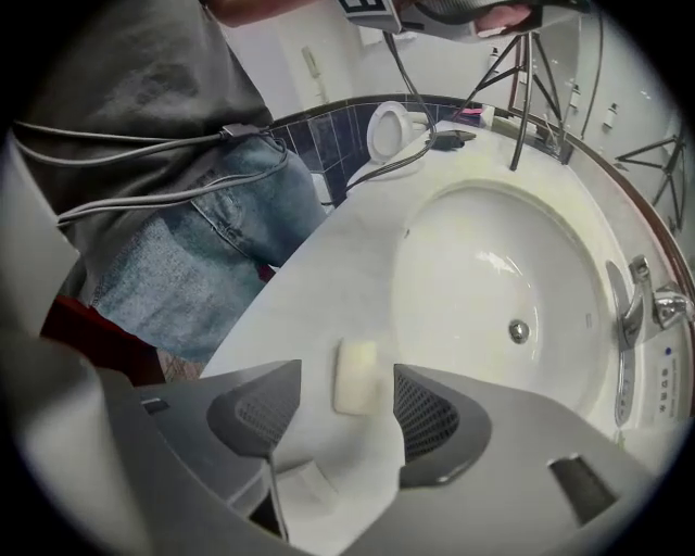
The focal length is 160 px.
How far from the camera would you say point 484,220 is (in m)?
0.269

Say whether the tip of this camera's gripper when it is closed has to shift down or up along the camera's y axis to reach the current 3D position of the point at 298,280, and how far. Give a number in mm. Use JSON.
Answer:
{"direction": "up", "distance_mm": 54}

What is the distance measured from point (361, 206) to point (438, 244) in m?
0.159

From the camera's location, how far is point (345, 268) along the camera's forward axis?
0.585 feet

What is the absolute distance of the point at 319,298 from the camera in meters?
0.166

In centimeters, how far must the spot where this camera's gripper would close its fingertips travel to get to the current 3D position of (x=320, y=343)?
4.1

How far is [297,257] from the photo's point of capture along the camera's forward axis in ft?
0.654

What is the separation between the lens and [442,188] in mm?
231

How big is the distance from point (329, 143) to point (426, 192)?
1.210m

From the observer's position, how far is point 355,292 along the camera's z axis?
0.531 feet

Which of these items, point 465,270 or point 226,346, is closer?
point 226,346

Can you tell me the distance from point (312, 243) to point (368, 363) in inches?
6.12

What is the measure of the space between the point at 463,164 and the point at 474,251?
19.0 centimetres

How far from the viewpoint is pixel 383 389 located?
11.5 cm

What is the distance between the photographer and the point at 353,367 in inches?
5.00

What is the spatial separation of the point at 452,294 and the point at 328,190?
128.0 cm

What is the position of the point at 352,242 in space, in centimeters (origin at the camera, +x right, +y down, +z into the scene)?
(0.3, -4.7, 19.5)

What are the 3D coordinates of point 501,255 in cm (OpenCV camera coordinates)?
(32.2, -5.5, 27.2)

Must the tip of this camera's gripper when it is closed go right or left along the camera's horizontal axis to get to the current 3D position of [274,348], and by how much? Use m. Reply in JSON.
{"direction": "left", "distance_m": 0.067}

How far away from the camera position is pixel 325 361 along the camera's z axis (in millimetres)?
134

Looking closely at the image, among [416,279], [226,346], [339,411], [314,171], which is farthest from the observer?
[314,171]

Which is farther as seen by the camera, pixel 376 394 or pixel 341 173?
pixel 341 173

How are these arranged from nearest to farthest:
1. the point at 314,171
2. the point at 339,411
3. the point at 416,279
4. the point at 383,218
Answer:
the point at 339,411, the point at 383,218, the point at 416,279, the point at 314,171

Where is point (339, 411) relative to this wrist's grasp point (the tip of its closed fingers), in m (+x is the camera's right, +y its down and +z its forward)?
(-0.001, 0.051, 0.004)

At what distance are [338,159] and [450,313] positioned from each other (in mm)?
1385

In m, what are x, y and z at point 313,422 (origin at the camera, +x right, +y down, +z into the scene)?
(-0.030, 0.117, 0.109)
